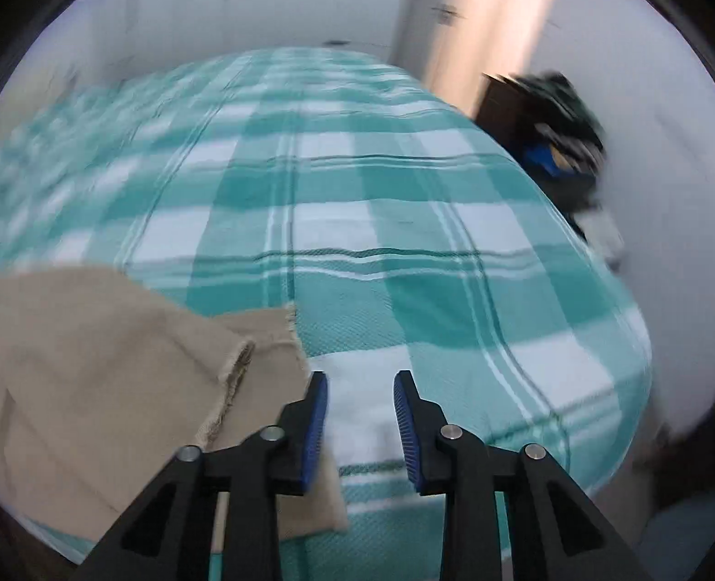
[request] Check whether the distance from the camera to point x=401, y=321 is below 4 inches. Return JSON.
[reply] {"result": false}
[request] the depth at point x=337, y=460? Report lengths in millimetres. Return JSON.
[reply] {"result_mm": 130}
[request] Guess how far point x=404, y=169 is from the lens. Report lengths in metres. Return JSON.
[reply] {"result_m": 0.302}
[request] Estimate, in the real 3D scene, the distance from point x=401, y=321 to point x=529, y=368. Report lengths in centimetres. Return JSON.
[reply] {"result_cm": 10.3}
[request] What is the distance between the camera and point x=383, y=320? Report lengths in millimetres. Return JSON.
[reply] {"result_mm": 187}
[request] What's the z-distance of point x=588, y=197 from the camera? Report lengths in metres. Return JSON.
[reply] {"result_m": 1.171}
